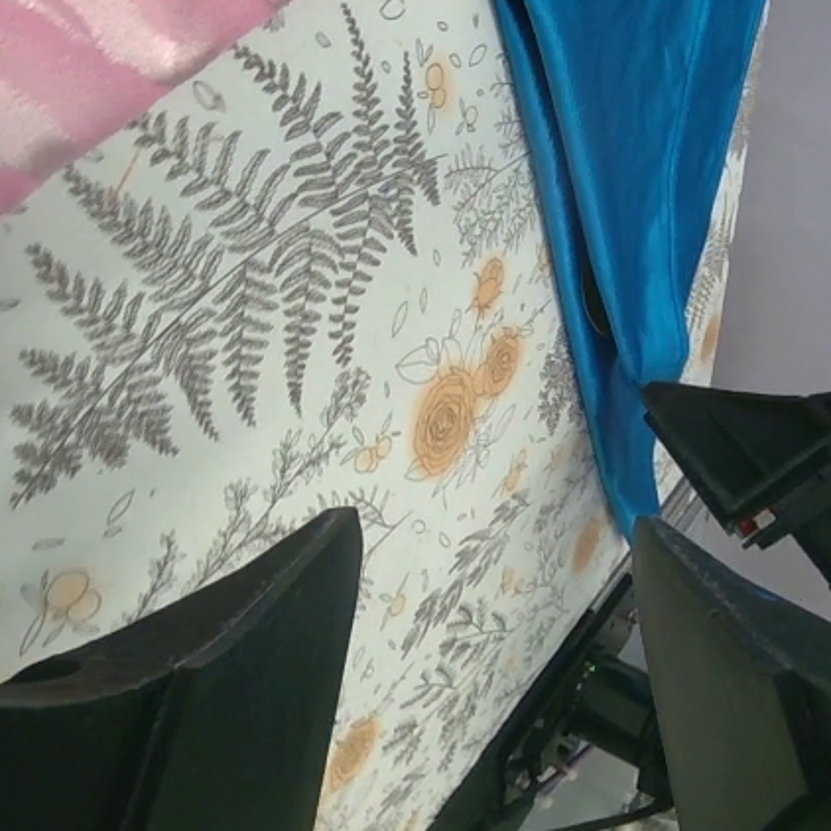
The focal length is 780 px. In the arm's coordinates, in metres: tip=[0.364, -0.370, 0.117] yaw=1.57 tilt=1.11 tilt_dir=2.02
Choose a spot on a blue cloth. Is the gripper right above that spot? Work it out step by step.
Blue cloth: pixel (627, 48)
Where the gripper would land: (166, 421)
Offset right in the image ~ 0.245 m
Offset up in the image ~ 0.080 m
Image right, in the arm's axes = (cos(yaw), sin(yaw)) = (cos(1.57), sin(1.57)) = (0.001, 1.000)
Image up, in the arm's axes = (-sin(yaw), cos(yaw)) = (-1.000, 0.001)
Move = offset right * image right + offset up * image up = 0.245 * (0.001, 1.000) + 0.080 * (-1.000, 0.001) = (-0.080, 0.245) m
Target = tip + move = (0.364, -0.370) + (-0.080, 0.245) = (0.284, -0.125) m
Distance to move = sqrt((-0.080)**2 + 0.245**2) = 0.258 m
Lined up (within 0.02 m)? 0.258 >= 0.02, so no
